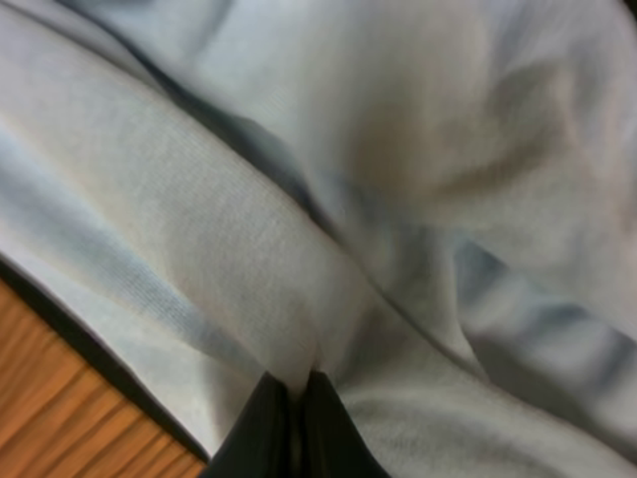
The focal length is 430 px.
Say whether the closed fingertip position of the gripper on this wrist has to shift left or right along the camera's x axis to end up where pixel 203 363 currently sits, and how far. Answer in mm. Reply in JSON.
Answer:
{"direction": "left", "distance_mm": 28}

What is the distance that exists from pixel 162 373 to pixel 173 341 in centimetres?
1.5

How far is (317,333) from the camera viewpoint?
0.114m

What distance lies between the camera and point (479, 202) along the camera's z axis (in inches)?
4.17

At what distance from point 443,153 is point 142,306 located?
93 millimetres

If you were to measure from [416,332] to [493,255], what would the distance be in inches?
1.11

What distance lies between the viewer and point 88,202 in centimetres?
11.7

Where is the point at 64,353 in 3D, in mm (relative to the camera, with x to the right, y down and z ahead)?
(-86, 39, 140)

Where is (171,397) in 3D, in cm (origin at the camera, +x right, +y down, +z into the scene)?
(-4.7, 5.1, 13.6)

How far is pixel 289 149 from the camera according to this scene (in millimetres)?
113

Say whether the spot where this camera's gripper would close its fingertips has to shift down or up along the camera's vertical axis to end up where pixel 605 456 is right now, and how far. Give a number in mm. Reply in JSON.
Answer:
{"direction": "down", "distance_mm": 24}

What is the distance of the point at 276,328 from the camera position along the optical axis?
0.376 ft

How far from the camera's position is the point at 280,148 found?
11.3 cm

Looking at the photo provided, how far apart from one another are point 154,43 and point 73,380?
11.3cm

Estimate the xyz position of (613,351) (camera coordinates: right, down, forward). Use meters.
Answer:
(0.075, 0.029, 0.114)

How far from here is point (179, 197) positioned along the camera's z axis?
0.368 feet

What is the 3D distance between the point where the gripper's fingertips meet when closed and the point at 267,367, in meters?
0.024

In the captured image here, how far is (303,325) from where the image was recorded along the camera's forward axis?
0.374ft

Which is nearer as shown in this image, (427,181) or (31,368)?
(427,181)

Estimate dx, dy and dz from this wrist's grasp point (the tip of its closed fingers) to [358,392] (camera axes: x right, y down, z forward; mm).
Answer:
(17, 7, 23)

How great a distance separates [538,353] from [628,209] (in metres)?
0.042

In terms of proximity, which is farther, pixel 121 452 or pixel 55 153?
pixel 121 452

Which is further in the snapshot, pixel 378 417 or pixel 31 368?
pixel 31 368

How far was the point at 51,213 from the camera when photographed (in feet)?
0.396

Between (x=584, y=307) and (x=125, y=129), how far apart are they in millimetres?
127
